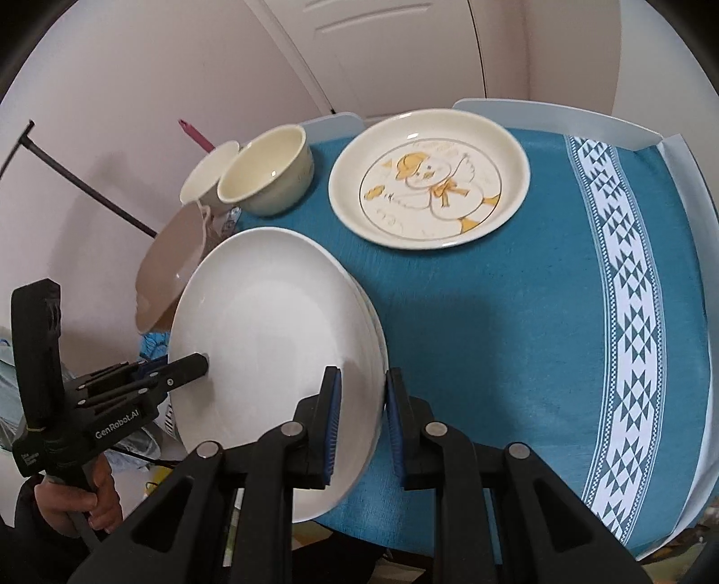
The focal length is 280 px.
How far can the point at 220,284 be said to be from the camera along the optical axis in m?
0.19

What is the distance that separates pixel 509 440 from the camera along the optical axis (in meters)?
0.13

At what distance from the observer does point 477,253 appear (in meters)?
0.17

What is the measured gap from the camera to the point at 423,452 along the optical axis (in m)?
0.07

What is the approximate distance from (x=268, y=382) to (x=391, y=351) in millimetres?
81

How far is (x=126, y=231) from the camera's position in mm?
474

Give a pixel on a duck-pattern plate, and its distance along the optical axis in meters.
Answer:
[429, 180], 0.206 meters

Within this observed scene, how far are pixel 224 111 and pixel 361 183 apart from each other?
771mm

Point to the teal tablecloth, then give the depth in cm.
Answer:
(494, 337), 15.3 cm

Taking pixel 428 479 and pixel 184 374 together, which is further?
pixel 184 374

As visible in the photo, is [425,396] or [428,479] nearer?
[428,479]

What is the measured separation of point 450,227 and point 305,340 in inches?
4.94

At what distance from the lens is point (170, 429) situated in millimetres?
222

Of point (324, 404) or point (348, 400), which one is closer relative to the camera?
point (324, 404)

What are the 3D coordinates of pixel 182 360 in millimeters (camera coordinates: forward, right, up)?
(170, -130, -40)

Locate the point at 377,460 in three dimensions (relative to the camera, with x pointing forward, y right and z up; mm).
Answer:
(150, 11, -94)

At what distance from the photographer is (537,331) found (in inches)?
5.65

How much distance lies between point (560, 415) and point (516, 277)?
0.09 metres

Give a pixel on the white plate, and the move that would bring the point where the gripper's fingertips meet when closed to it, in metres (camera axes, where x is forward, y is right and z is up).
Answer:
[270, 342], offset (0.043, -0.059, 0.013)

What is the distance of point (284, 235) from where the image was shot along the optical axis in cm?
15.3
